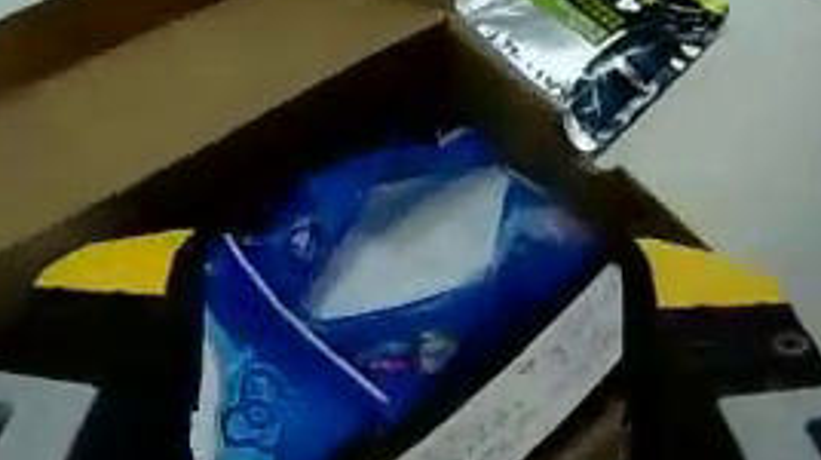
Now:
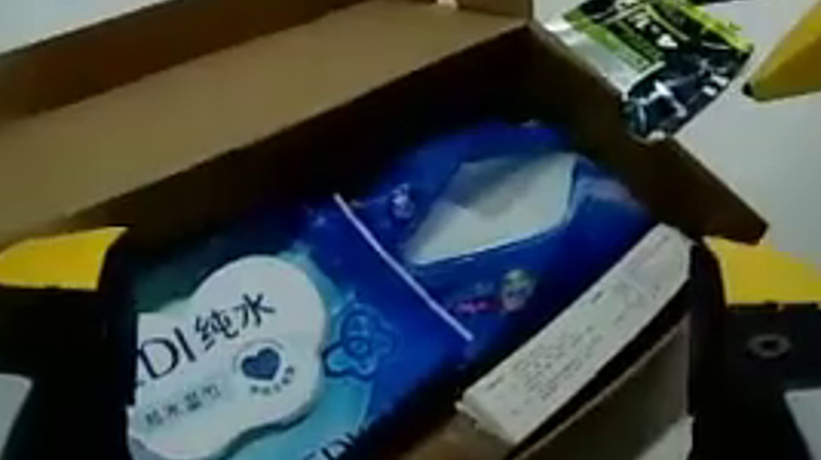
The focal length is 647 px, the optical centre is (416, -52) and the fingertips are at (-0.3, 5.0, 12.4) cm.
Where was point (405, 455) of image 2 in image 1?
out of view
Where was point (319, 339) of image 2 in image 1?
[216, 402]
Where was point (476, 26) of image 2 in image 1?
[390, 19]
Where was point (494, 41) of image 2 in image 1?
[410, 40]
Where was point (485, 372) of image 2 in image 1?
[398, 453]
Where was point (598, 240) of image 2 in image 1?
[530, 291]
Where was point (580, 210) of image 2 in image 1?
[510, 252]
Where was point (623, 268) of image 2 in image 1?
[559, 328]
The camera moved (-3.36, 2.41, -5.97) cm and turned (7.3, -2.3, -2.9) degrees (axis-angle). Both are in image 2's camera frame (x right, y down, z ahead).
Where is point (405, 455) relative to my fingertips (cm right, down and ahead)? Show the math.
Match in image 1: out of view, so can't triangulate
Estimated depth ≈ 20.5 cm
Right of the camera ≈ -0.5 cm
Down from the camera ≈ 20.7 cm
Offset = (right, down, depth) - fingertips = (-0.5, 20.7, 20.5) - (-0.3, 5.0, 12.4) = (-0.2, 15.7, 8.1) cm
If I closed now, would that point be between the fingertips? no
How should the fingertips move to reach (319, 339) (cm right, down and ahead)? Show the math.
Match in image 1: (216, 402)
Lens distortion: too large to triangulate
Estimated depth ≈ 21.8 cm
Right of the camera ≈ -3.8 cm
Down from the camera ≈ 15.3 cm
Offset = (right, down, depth) - fingertips = (-3.8, 15.3, 21.8) - (-0.3, 5.0, 12.4) = (-3.5, 10.3, 9.4) cm
If I closed now, would that point be between the fingertips? no
